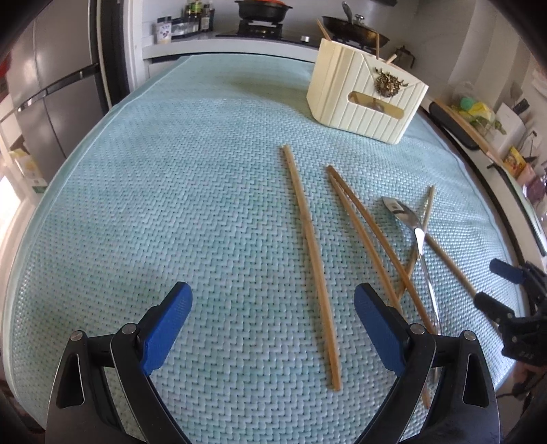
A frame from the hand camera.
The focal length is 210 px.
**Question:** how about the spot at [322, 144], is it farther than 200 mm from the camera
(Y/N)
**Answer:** Y.

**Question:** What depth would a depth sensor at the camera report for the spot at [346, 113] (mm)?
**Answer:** 258

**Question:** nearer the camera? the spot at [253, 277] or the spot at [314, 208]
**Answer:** spot at [253, 277]

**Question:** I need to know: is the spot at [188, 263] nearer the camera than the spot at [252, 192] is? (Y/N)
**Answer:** Y.

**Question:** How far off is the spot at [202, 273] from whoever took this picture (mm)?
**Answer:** 138

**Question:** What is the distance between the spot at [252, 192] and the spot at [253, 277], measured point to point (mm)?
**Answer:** 79

